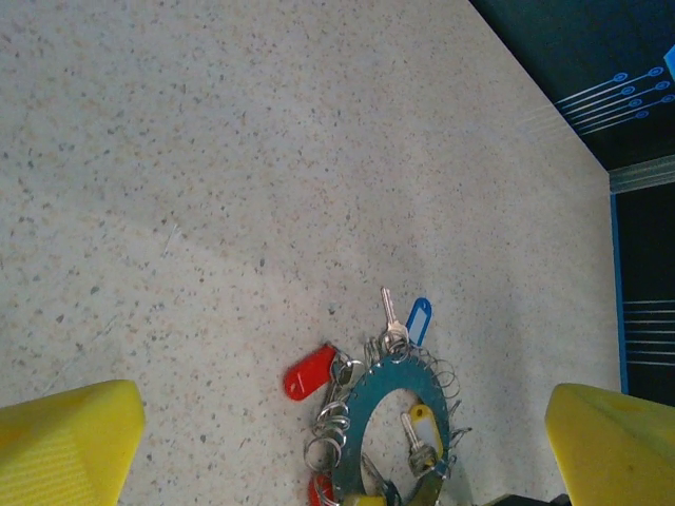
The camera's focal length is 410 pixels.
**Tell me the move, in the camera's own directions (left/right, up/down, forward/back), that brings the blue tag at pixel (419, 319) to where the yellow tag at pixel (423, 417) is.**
Right: 0.1 cm, down: 7.9 cm and back: 1.6 cm.

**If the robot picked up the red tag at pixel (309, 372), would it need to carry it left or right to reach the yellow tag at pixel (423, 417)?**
Right.

